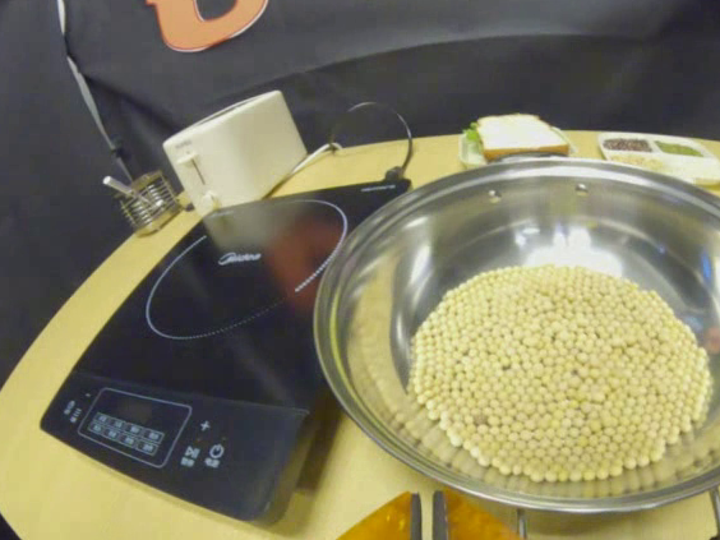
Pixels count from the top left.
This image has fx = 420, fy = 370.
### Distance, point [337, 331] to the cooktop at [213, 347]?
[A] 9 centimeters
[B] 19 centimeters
A

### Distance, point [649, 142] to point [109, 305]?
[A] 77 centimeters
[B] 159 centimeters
A

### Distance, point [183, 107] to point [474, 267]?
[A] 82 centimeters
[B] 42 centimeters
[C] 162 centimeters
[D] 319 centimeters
A

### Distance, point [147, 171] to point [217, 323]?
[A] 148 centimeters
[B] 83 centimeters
B

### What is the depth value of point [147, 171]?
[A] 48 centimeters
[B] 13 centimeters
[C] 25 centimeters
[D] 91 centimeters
D

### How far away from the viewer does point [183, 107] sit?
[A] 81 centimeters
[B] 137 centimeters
A

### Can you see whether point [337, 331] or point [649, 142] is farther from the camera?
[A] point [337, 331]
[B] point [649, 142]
B

